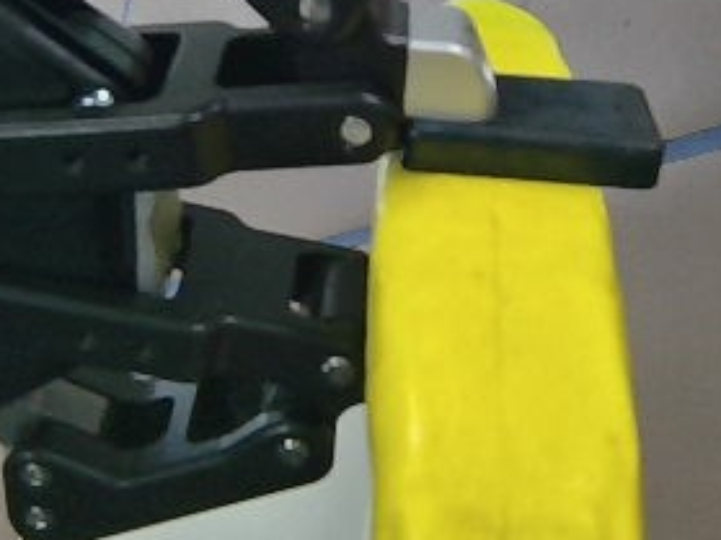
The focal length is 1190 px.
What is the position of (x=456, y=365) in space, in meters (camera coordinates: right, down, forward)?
(0.013, 0.012, 0.159)

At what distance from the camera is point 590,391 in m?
0.16

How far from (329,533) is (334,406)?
402mm

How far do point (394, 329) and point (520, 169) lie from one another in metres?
0.03

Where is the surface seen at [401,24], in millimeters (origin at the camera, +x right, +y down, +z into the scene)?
(6, -35, 169)

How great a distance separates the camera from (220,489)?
208 millimetres

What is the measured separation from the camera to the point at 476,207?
0.17 m

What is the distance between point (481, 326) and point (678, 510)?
0.30 m

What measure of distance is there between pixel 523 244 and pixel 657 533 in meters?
0.29

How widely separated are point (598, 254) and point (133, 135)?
0.221 feet

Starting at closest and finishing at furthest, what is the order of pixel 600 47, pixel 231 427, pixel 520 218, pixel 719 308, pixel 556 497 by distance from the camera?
pixel 556 497 < pixel 520 218 < pixel 231 427 < pixel 719 308 < pixel 600 47

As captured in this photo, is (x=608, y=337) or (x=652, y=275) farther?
(x=652, y=275)

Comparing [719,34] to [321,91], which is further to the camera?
[719,34]

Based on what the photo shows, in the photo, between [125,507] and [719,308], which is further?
[719,308]

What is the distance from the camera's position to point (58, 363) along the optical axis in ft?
0.62

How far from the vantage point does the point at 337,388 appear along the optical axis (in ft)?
0.64

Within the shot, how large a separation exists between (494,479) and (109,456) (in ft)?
0.28

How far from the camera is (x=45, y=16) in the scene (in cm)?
16.8

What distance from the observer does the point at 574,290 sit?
0.17 m

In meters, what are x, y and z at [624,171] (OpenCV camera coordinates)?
(0.039, -0.014, 0.175)

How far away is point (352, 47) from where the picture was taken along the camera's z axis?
0.17 meters

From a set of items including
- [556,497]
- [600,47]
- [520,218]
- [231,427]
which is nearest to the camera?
[556,497]

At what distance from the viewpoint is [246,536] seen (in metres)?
0.64
